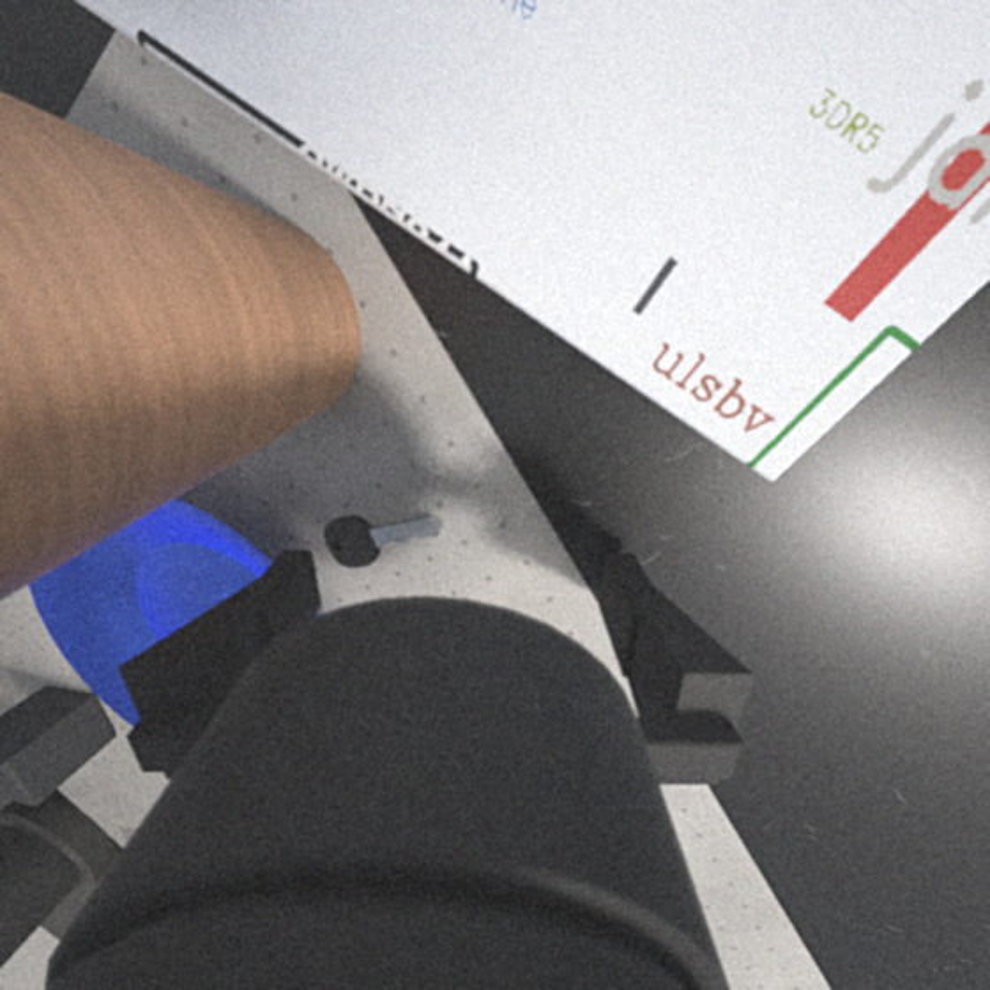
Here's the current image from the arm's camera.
Work out whether, in its camera frame, the gripper shifts up or down to point straight at point (342, 471).
A. up
B. down
=> A.
How far must the arm move sideways so the gripper is aligned with the cup?
A. 3.8 centimetres right
B. 3.8 centimetres left
=> B.
Sideways distance, fingertips to the block @ (50, 741)?
A. 22.1 centimetres left
B. 22.1 centimetres right
=> A.
how far up or down should you move the gripper, in its own frame, to line up on the block @ (50, 741)?
A. 13.1 centimetres up
B. 13.1 centimetres down
=> B.
Robot, how far are your fingertips from the key?
A. 8.0 centimetres
B. 2.0 centimetres
C. 3.9 centimetres
=> C.
How much do the fingers need to go left or right to get in line with point (533, 522)?
A. 2.3 centimetres right
B. 2.3 centimetres left
=> A.
